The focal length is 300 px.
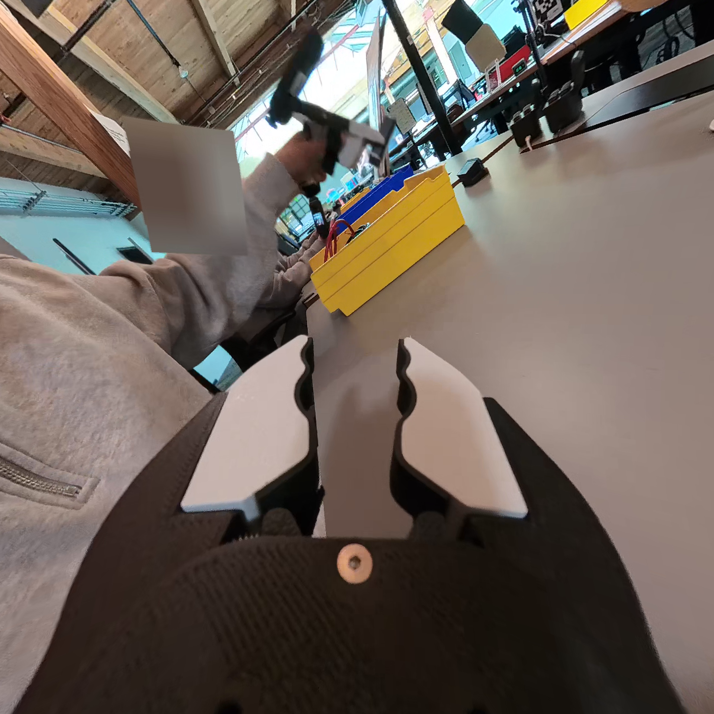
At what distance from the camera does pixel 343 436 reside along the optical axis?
0.978 feet

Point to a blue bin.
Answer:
(380, 189)

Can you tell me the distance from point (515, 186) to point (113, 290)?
24.80 inches

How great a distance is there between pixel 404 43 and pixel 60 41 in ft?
10.418

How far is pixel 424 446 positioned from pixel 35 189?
6.067 m

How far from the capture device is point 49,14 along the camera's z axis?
7.575ft

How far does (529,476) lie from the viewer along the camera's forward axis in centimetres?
7.0

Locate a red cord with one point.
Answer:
(333,237)

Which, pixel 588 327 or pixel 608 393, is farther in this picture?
pixel 588 327

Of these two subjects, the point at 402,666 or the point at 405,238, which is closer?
the point at 402,666

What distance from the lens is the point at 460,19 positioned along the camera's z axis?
79.50 inches

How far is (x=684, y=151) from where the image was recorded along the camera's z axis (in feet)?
0.942

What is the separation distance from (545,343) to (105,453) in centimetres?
35.9

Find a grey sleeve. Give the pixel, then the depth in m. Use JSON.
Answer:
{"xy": [216, 286], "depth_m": 0.476}

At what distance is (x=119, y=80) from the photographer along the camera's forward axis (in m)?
3.262

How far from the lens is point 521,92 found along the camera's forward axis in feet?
6.594

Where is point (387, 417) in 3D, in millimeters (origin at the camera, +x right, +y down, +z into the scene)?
(28, 55, 277)

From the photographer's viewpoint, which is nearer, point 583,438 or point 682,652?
point 682,652

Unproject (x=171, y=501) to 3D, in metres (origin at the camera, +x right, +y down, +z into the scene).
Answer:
(-0.039, 0.030, 0.063)

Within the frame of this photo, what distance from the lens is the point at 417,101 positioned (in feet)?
13.862
